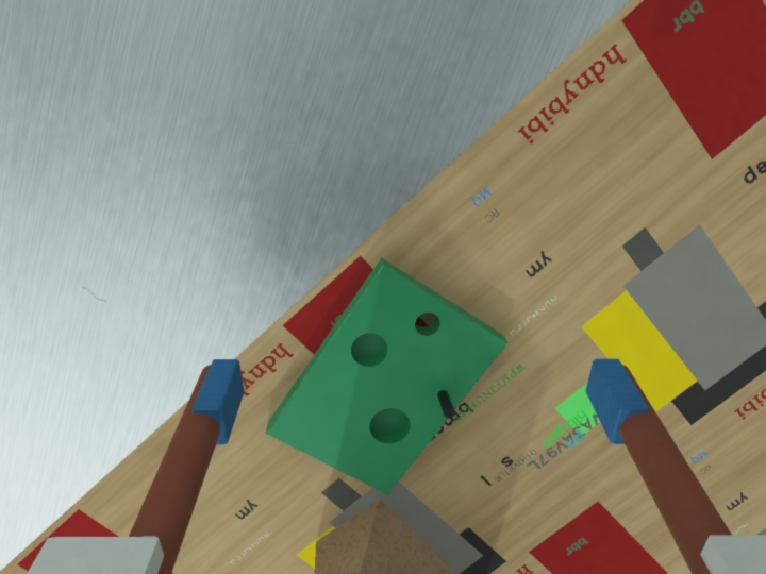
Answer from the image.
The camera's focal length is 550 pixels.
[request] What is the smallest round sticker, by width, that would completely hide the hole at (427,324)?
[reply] Around 0.9 centimetres.
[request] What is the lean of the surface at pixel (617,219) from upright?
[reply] Around 90 degrees.
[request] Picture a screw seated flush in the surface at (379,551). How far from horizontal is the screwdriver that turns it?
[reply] Around 22 degrees.
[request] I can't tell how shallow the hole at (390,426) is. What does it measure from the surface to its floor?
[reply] Around 0.6 centimetres.
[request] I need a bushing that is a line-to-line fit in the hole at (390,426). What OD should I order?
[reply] Around 1.5 centimetres.
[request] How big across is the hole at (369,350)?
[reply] Around 1.3 centimetres.
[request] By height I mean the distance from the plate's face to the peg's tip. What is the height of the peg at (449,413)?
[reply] Around 1.2 centimetres.
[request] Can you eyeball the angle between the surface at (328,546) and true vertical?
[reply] Around 0 degrees.
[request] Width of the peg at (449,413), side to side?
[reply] Around 0.4 centimetres.
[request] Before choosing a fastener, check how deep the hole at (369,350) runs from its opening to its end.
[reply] Around 0.6 centimetres.
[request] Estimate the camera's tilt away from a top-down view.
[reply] Around 20 degrees.
